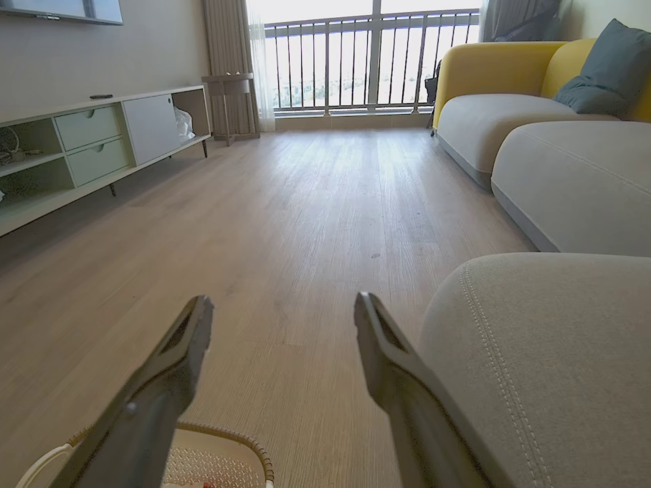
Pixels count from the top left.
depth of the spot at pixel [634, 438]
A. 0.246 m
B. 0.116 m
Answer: A. 0.246 m
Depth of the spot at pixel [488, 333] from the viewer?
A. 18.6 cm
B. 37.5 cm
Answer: B. 37.5 cm
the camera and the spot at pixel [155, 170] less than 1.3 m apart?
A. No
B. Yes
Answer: A. No
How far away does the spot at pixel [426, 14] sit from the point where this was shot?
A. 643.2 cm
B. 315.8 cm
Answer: B. 315.8 cm
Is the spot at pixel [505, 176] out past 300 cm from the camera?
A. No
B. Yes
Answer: A. No
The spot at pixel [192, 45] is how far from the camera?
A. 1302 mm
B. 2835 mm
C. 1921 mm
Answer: B. 2835 mm
